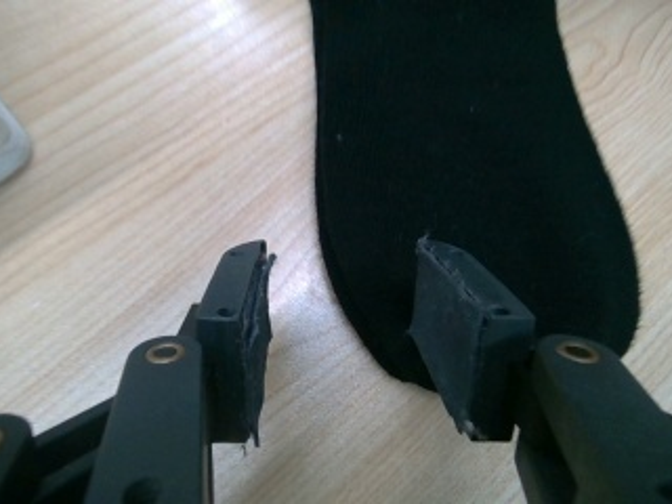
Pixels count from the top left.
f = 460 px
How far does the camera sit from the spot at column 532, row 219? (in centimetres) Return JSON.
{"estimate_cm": 12.5}

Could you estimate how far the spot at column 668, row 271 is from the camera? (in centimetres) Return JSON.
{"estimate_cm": 13.8}

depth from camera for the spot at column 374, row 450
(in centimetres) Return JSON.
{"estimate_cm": 11.2}

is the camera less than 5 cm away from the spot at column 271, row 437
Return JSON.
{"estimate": false}

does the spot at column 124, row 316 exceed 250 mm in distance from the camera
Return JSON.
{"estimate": false}

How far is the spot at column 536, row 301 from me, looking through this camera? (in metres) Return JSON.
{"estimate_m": 0.114}

